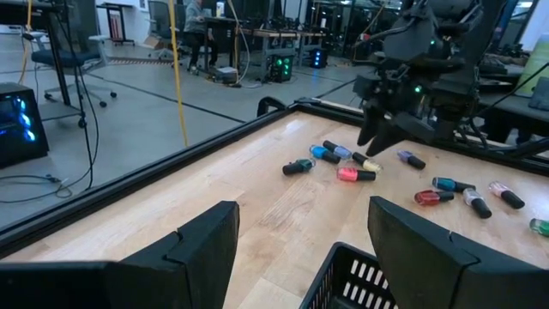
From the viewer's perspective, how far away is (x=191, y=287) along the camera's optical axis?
6.2cm

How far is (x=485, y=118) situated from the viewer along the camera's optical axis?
90.8cm

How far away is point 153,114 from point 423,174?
3041 millimetres

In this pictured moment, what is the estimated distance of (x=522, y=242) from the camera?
357 mm

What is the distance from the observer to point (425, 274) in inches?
2.78

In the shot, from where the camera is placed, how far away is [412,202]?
41.7 cm

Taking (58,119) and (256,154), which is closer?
(256,154)

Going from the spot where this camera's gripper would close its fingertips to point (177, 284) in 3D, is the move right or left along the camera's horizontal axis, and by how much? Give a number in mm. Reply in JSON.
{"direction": "left", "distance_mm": 30}

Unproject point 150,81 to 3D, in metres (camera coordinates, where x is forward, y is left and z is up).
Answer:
(4.247, 1.936, 1.172)

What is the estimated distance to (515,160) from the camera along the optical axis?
576mm

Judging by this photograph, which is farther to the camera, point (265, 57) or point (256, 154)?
point (265, 57)

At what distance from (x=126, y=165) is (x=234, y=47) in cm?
332.2

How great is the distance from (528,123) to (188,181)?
3.202 ft

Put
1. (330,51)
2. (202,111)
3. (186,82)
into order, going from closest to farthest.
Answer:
(202,111) < (186,82) < (330,51)

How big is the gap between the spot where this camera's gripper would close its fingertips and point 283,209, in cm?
26.2

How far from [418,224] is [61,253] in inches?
12.22

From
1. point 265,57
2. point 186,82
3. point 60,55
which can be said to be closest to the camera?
point 60,55

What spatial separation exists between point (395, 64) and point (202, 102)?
3400 millimetres

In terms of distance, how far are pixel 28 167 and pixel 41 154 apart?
0.200 meters

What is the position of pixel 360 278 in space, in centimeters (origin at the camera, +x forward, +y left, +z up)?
(23.4, -7.1, -10.3)

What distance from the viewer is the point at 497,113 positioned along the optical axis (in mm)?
871

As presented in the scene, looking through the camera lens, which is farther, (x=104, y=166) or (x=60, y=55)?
(x=60, y=55)

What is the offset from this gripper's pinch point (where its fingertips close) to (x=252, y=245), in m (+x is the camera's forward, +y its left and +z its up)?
(0.191, 0.036, -0.077)

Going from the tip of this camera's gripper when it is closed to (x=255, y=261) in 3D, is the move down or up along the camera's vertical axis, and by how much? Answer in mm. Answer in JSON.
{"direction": "down", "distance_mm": 86}

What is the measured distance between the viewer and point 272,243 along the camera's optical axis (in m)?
0.307

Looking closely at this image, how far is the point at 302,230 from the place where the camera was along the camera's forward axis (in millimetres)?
332

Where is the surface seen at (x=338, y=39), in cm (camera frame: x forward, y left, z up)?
(519.7, -116.0, 222.1)
